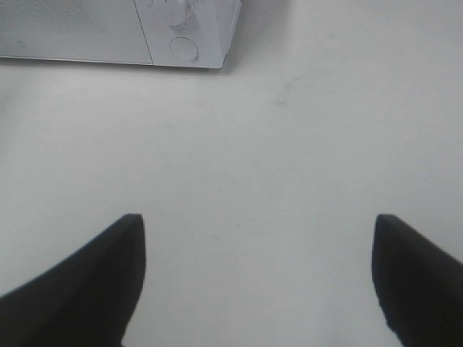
<question>If the end effector travels 20 centimeters straight along where it's pointed, does it stop short of the round control at column 172, row 7? Yes or no?</question>
<answer>yes</answer>
<question>How far does the camera sit from the round button at column 183, row 48? [centimeters]</question>
<answer>50.7</answer>
<question>how much sideways and how much vertical for the gripper to target the round control at column 172, row 7
[centimeters]</question>
<answer>8.8 left, 4.5 up</answer>
<question>Side offset from my fingertips to the round button at column 183, row 48? [centimeters]</question>
<answer>8.7 left</answer>
